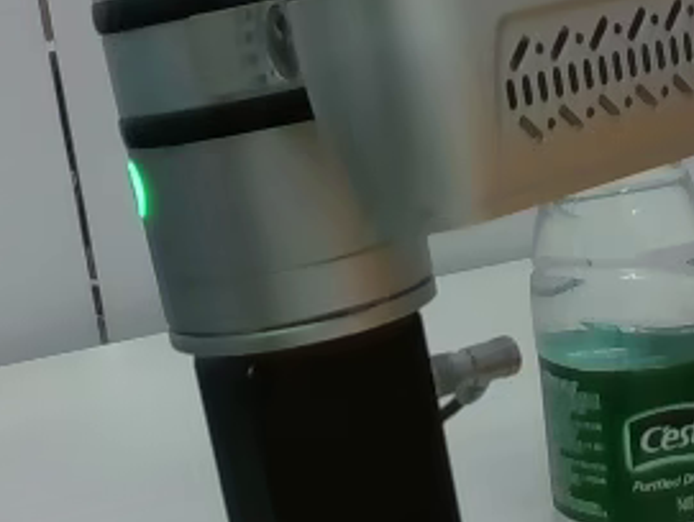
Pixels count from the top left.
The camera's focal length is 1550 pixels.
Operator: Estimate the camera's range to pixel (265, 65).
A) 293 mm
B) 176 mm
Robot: A
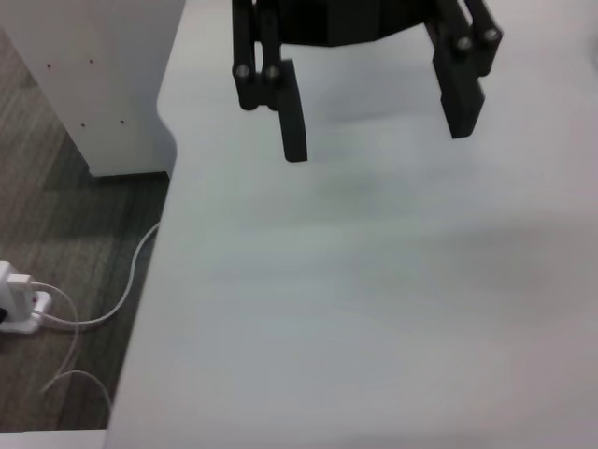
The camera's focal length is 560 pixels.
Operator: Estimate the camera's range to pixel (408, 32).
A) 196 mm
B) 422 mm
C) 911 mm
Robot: B
